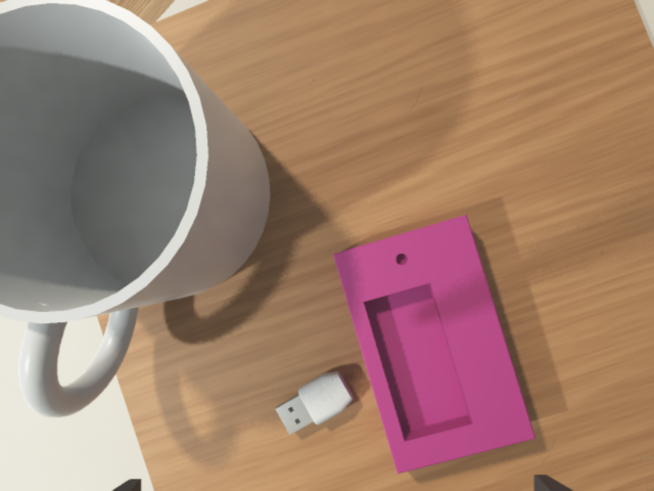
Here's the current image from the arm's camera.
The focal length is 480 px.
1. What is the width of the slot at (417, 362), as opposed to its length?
26 mm
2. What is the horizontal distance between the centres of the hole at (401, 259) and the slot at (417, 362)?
39 mm
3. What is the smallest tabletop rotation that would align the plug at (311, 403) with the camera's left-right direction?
30 deg
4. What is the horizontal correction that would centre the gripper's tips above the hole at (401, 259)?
61 mm
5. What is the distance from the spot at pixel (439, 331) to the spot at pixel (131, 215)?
137 mm
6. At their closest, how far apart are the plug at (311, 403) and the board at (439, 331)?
9 mm
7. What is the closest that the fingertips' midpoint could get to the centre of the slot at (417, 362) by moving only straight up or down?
32 mm
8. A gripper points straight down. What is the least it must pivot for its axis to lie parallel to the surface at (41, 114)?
0 deg
